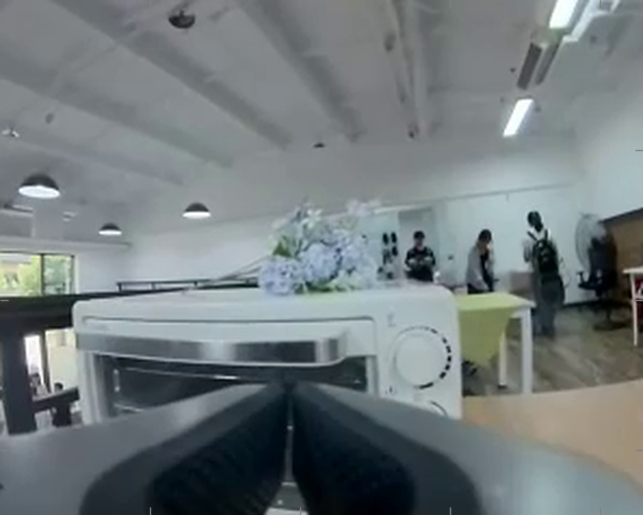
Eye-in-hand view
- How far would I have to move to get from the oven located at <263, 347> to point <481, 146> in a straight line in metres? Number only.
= 6.08
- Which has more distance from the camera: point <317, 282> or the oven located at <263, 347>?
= point <317, 282>
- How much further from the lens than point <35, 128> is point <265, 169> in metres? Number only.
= 2.25
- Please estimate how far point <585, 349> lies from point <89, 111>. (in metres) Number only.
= 6.95
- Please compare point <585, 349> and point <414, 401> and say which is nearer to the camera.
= point <414, 401>
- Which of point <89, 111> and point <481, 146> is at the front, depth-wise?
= point <89, 111>
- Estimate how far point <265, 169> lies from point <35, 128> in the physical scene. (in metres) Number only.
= 3.99
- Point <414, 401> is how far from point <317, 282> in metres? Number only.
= 0.15
